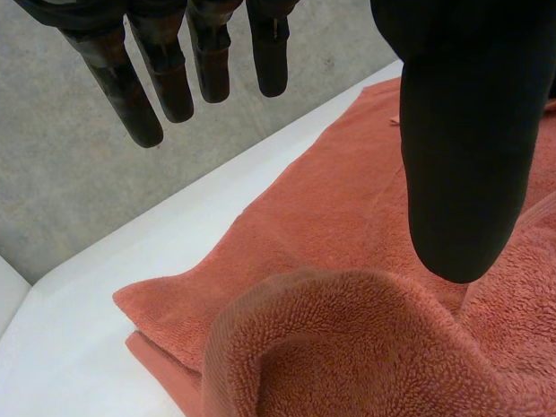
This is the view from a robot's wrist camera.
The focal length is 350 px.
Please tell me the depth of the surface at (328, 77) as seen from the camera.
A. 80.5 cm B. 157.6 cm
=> A
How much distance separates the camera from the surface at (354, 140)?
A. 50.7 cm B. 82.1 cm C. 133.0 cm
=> A
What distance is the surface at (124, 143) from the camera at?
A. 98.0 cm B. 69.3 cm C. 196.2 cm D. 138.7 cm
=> B
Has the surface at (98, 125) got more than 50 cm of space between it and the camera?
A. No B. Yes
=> B
